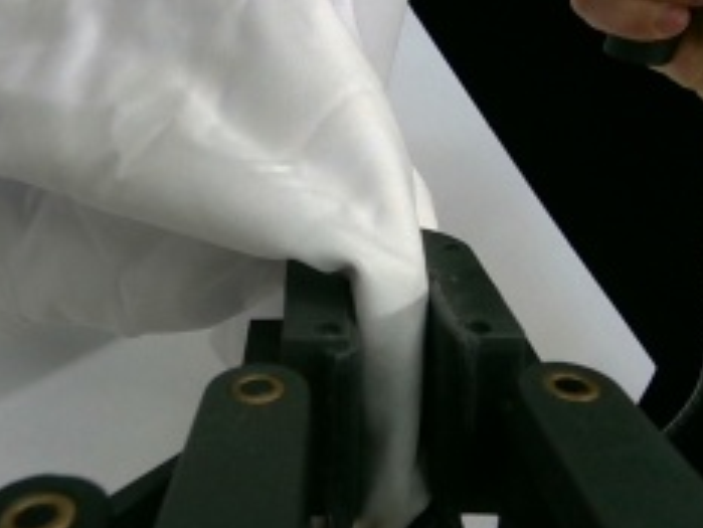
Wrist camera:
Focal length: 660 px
distance camera to the spot at <76, 432> (m): 0.244
depth of the spot at <541, 297> (m): 0.515
range the spot at <76, 432> to the spot at <532, 417> (m): 0.219
